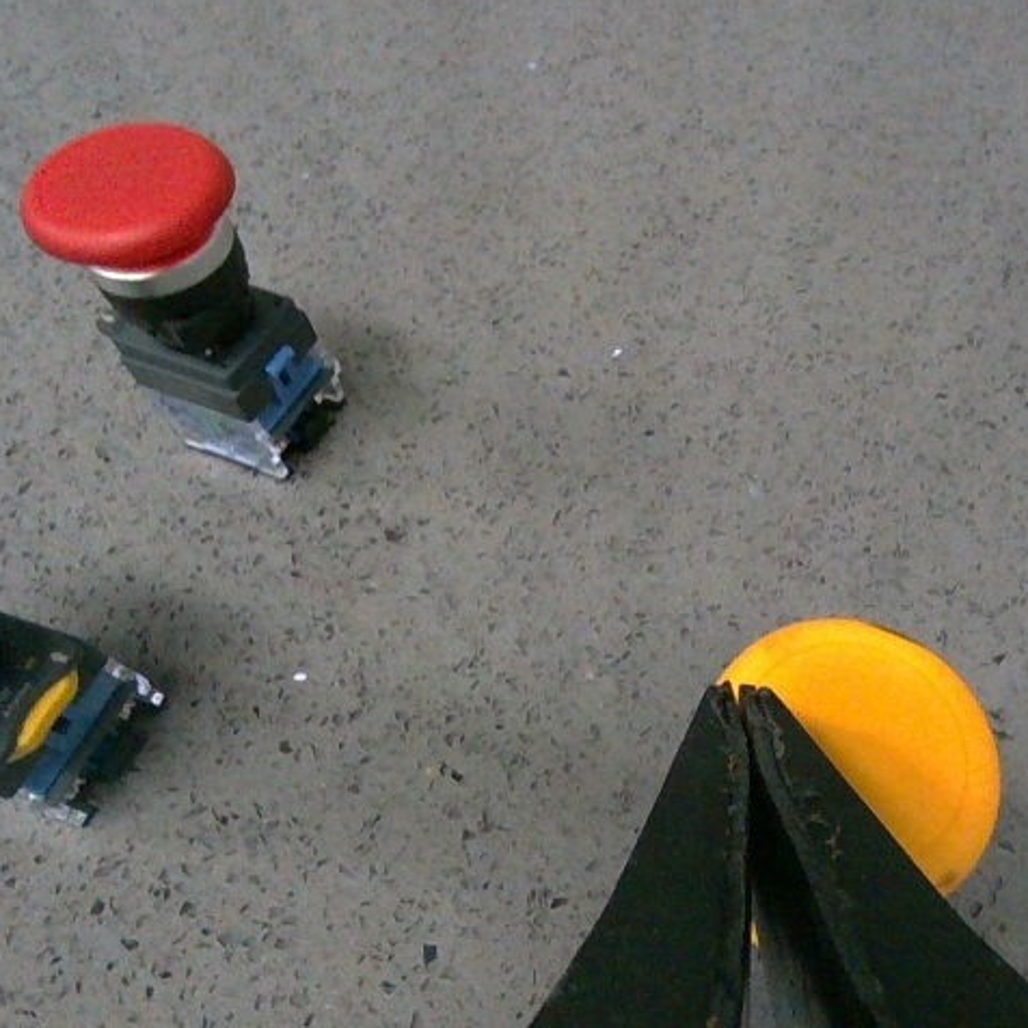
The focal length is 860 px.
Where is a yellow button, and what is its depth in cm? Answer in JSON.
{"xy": [897, 737], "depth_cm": 10.8}
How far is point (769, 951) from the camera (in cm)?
8.3
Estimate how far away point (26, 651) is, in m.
0.152
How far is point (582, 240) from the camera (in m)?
0.272
